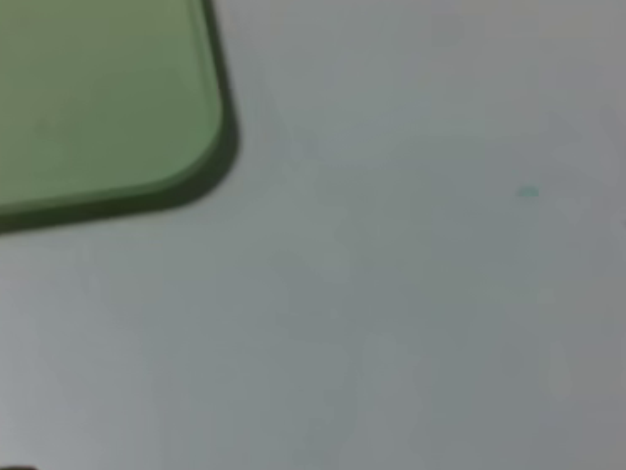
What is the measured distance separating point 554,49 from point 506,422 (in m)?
0.14

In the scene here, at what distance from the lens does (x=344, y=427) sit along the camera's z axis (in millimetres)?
301

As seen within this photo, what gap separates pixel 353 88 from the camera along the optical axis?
360mm

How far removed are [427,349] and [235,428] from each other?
2.54 inches

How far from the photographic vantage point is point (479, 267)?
33.0 centimetres

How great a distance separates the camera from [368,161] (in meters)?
0.35

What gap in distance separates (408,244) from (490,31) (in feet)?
0.31

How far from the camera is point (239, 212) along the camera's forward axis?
33.3cm

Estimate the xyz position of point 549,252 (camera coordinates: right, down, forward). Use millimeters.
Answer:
(78, 6, 335)

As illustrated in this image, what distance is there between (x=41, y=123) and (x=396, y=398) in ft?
0.47

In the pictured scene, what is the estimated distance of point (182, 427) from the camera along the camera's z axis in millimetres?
297

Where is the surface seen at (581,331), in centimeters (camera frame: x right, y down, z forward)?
(8.6, 3.1, 32.3)

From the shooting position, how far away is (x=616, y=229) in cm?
34.1

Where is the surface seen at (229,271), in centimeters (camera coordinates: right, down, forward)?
(-2.7, 1.1, 32.3)

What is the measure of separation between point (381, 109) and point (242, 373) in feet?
0.36

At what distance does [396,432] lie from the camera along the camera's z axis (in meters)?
0.30

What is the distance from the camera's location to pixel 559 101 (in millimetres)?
364

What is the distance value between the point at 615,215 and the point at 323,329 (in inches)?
4.28
